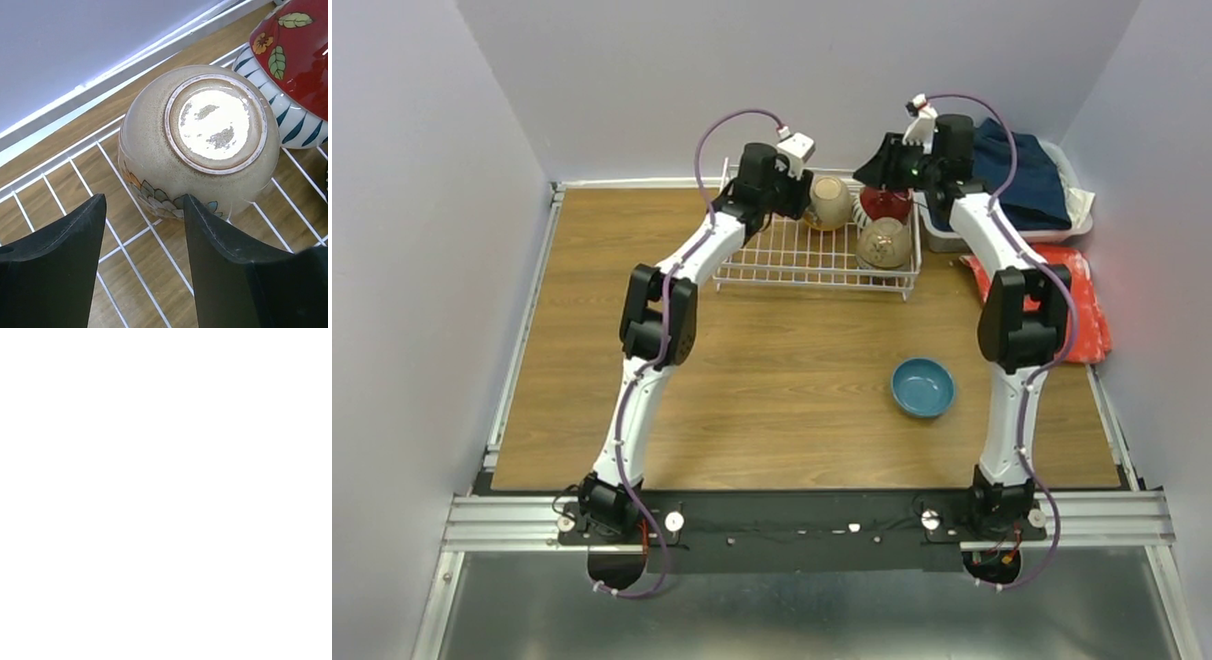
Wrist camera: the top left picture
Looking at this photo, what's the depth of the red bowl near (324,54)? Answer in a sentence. In this image, the depth of the red bowl near (324,54) is roughly 0.175 meters.
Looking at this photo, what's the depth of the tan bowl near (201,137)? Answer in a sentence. In this image, the depth of the tan bowl near (201,137) is roughly 0.146 meters.
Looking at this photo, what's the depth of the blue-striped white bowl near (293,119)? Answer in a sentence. In this image, the depth of the blue-striped white bowl near (293,119) is roughly 0.198 meters.
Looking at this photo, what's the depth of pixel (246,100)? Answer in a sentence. In this image, the depth of pixel (246,100) is roughly 0.154 meters.
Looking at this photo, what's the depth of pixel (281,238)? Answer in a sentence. In this image, the depth of pixel (281,238) is roughly 0.248 meters.
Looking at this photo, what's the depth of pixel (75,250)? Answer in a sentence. In this image, the depth of pixel (75,250) is roughly 0.092 meters.
